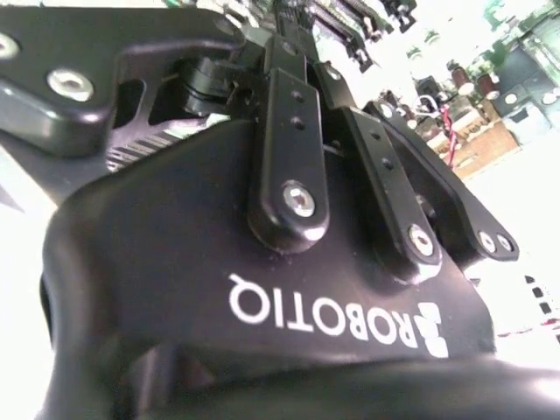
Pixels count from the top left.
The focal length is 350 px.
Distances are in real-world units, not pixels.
The vector from the spot at pixel (420,194) to the spot at pixel (464,339) has a length of 6 centimetres.
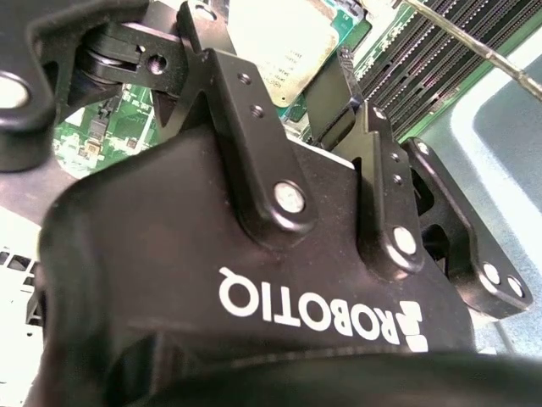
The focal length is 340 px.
The vector from the spot at pixel (340,39) to the spot at pixel (445,123) has a length of 7 centimetres.
